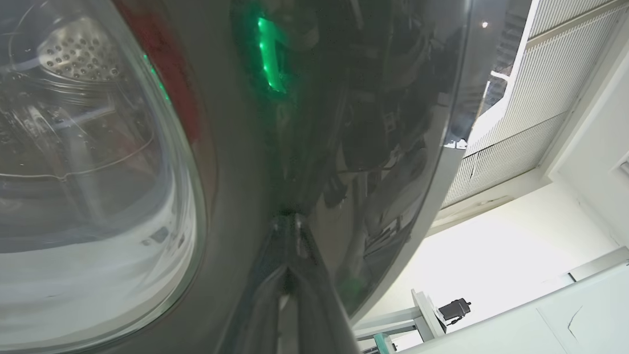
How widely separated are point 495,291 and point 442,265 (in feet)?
1.04

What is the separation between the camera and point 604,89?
5.079ft

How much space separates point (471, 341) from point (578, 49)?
59.76 inches

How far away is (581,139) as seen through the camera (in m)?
1.81

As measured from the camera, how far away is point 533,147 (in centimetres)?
196.8

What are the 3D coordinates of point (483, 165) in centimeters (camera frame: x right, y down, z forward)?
(114.2, -7.8, 195.0)

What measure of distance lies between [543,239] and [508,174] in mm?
497

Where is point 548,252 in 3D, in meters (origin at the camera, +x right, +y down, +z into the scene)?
(1.468, 0.477, 1.807)

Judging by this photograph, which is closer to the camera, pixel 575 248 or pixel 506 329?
pixel 506 329

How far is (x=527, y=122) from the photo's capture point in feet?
5.73

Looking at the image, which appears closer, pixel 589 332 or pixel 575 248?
pixel 589 332

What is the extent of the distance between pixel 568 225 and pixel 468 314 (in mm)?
1092

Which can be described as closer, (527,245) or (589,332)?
(589,332)

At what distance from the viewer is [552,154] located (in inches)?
79.74

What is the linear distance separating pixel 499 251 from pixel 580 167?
77.7 cm

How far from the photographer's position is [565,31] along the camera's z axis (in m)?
1.31

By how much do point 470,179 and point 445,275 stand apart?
0.69m

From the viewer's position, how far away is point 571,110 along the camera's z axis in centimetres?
178.3

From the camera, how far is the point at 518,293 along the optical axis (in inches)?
67.58

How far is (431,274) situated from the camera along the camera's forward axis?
1900 millimetres

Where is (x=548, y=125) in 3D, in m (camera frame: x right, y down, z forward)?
(1.499, -0.334, 1.831)
